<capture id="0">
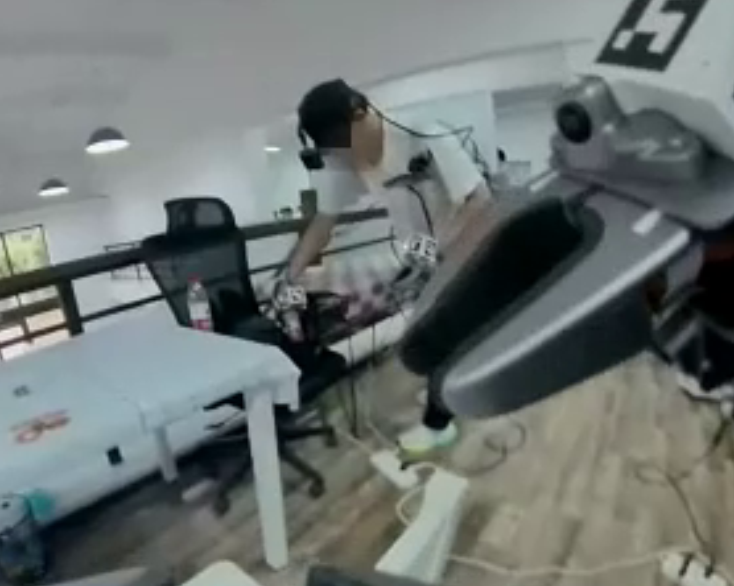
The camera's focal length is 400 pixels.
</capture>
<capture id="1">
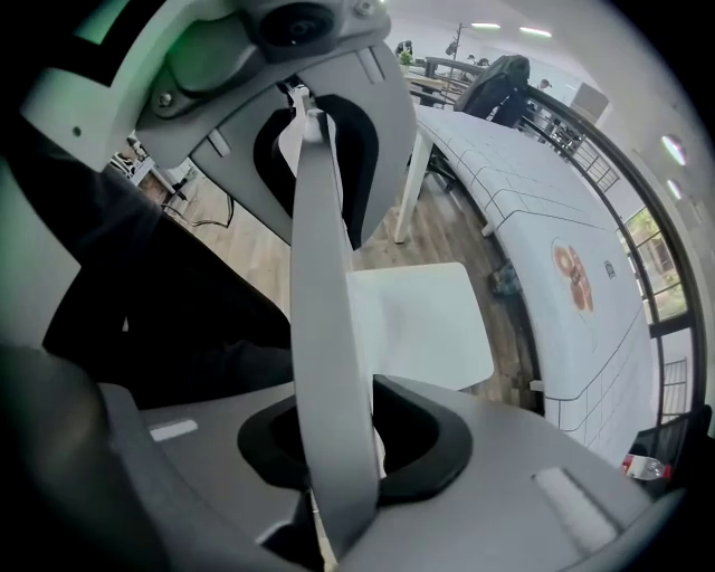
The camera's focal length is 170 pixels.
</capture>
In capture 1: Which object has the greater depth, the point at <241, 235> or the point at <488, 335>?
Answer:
the point at <241, 235>
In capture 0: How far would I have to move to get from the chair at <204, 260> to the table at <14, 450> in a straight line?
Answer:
~110.9 centimetres
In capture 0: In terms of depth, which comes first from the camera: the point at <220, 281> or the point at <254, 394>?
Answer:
the point at <254, 394>
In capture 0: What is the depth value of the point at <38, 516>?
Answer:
~95.9 centimetres
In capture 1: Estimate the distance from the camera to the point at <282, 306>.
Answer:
~92.6 centimetres
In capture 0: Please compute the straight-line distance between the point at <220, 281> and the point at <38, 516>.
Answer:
~117.5 centimetres
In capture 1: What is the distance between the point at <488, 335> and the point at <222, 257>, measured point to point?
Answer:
~183.5 centimetres
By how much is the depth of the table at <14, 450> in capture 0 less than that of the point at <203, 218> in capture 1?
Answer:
78.9 centimetres
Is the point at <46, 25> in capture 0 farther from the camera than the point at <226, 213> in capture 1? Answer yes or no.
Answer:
yes
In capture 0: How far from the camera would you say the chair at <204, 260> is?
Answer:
~148.0 centimetres
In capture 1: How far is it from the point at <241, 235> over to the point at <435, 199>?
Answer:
~152.6 centimetres
